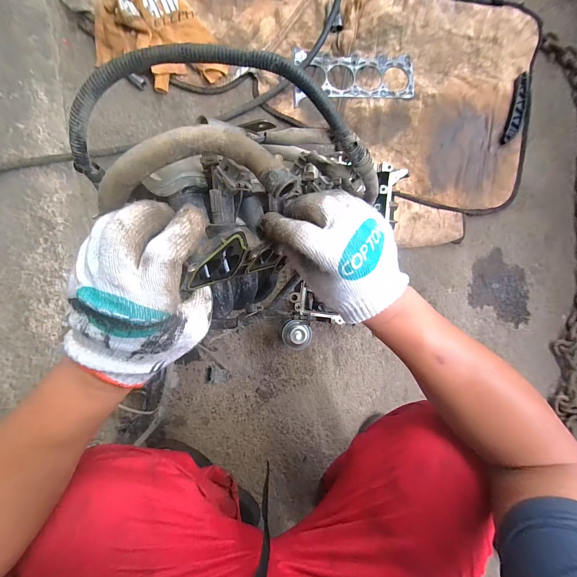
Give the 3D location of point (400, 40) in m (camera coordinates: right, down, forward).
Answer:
(0.307, -0.682, 0.759)

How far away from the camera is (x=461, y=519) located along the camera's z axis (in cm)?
28.7

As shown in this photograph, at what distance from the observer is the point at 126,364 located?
0.701ft

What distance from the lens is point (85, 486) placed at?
0.273 meters

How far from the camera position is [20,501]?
0.216 m

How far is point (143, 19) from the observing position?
654mm

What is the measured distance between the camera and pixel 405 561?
302mm

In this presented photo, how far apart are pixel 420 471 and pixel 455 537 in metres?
0.064

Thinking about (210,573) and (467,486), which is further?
(210,573)

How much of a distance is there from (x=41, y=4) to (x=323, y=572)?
1254mm

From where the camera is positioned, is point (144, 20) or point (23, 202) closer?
point (23, 202)

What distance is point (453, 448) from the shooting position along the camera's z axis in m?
0.297

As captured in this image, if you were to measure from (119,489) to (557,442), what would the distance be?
1.392 feet

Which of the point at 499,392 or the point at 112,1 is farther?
the point at 112,1

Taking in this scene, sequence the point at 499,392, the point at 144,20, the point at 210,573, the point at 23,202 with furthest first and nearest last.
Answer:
the point at 144,20
the point at 23,202
the point at 210,573
the point at 499,392

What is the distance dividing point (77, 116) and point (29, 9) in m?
0.856

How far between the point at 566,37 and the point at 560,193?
49.5cm

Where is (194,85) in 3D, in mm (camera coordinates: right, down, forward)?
(-234, -508, 688)

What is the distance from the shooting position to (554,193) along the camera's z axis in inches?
30.60

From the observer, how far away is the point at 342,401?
26.58 inches

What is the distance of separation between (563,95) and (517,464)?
1146 mm

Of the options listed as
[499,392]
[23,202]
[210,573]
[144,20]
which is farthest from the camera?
[144,20]

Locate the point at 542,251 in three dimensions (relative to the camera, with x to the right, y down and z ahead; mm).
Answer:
(697, -102, 756)
